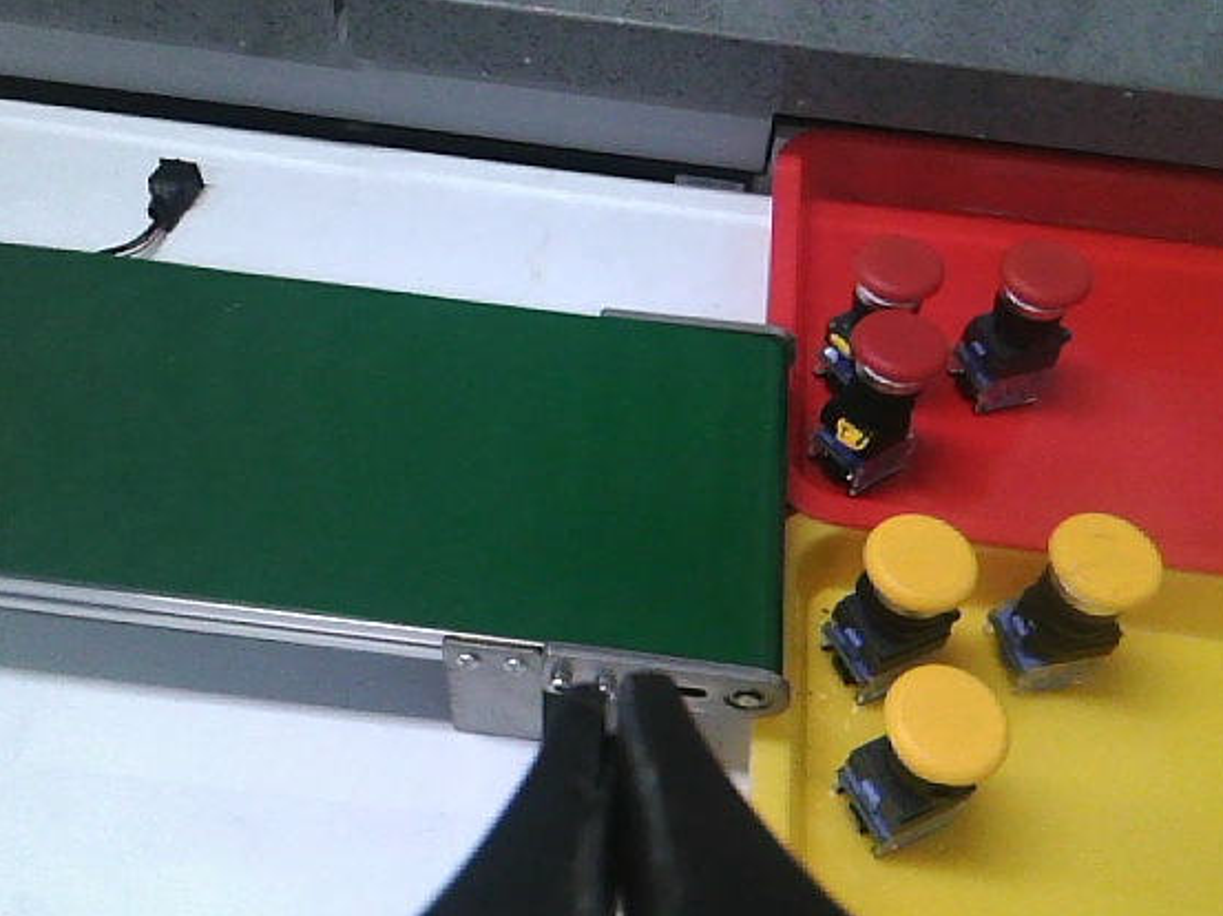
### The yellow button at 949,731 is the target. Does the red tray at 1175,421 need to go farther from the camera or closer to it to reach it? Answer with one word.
closer

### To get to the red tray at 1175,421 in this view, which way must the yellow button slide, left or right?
right

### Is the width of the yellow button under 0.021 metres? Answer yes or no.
no

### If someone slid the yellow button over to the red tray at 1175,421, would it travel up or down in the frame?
up

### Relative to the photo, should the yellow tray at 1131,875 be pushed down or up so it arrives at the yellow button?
up

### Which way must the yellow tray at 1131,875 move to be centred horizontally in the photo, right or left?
left

